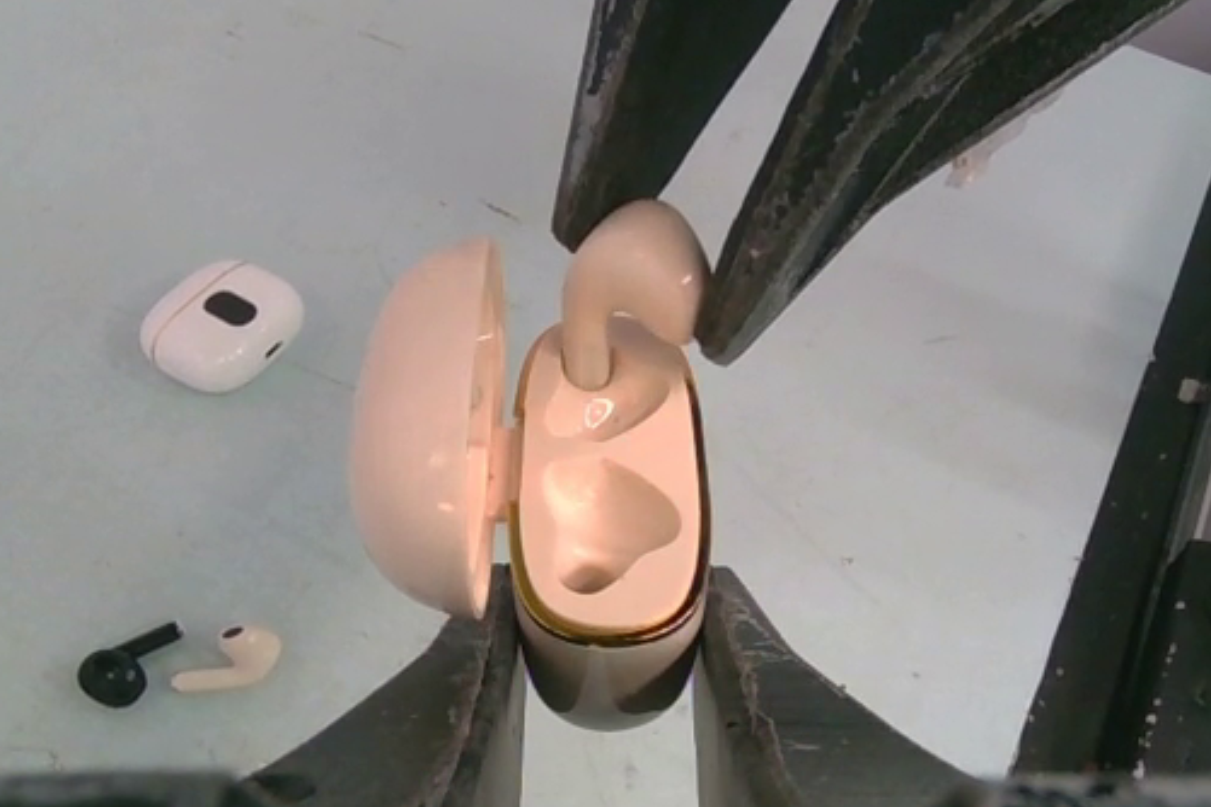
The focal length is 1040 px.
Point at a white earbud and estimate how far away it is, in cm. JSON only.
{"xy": [250, 643], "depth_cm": 30.3}
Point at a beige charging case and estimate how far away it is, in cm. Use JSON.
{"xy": [590, 474], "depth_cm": 12.3}
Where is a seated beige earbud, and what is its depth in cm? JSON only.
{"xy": [641, 266], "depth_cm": 12.2}
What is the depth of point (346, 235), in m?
0.43
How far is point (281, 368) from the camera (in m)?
0.38
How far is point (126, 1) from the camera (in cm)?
51.5
